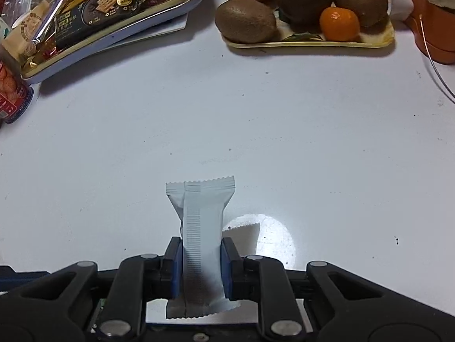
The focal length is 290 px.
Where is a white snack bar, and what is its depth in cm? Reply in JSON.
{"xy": [201, 230], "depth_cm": 14.4}
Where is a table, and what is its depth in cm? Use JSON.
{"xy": [274, 135], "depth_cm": 24.3}
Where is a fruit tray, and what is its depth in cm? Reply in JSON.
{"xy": [309, 41], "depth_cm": 25.6}
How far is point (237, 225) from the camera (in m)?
0.22
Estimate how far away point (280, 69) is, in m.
0.27
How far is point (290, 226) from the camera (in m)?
0.21
